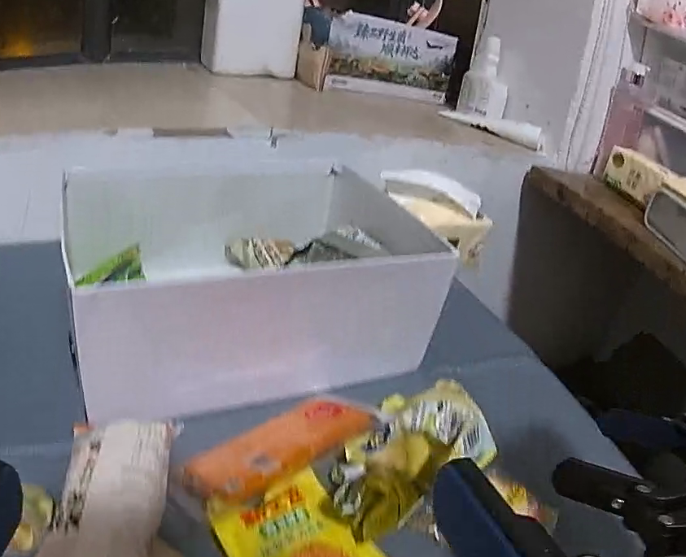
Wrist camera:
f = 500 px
**Question:** Tell me how far into the scene point (368, 389) sits, measured from the camera. Give it in inches.
**Answer:** 16.0

**Question:** Find the depth of point (413, 20). Give it in inches.
**Answer:** 37.7

**Question:** Report the point-to-point distance between point (368, 389) and point (40, 453). Give it in inches.
**Answer:** 10.2

**Question:** Which has the lower depth value, point (40, 453) or point (614, 62)?
**Answer:** point (40, 453)

**Question:** For this image, determine the depth of point (222, 178). Give it in inches.
**Answer:** 18.5

**Question:** depth of point (146, 58)
Give it in inches.
**Answer:** 36.2

